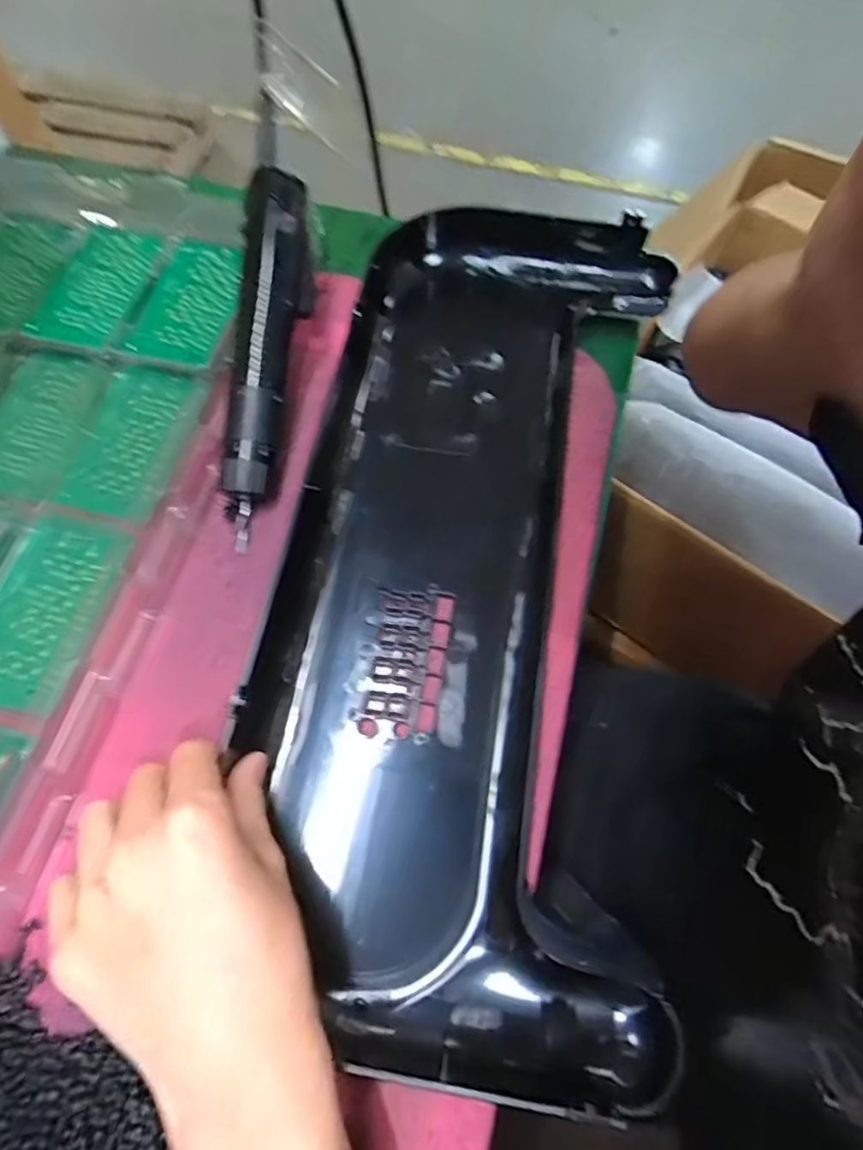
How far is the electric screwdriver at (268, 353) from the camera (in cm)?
37.6
